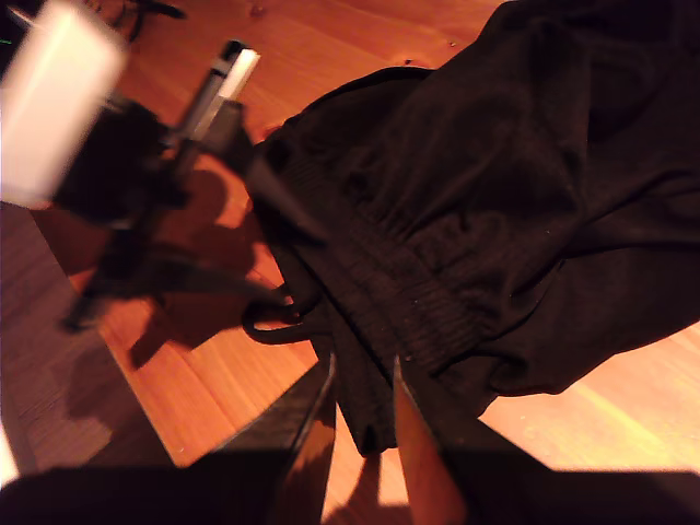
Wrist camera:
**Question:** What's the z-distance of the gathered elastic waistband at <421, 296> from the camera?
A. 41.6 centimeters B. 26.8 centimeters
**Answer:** B

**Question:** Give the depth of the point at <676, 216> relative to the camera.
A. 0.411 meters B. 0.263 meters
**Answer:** B

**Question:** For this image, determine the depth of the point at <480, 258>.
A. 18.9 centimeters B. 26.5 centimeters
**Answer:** B

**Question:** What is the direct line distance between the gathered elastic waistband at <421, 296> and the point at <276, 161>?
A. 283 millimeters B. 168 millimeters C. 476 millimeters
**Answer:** B

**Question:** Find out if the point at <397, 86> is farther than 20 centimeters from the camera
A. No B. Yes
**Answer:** B

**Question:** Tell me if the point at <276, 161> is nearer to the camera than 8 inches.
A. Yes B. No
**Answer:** B

